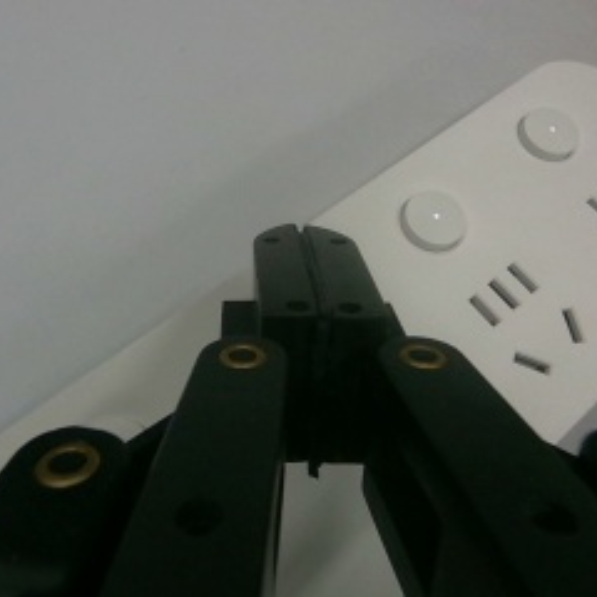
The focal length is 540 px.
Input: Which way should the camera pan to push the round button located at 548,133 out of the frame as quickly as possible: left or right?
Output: left
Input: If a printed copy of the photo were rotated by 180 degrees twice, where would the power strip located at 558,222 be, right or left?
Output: right
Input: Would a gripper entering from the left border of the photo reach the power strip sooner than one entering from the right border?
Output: no
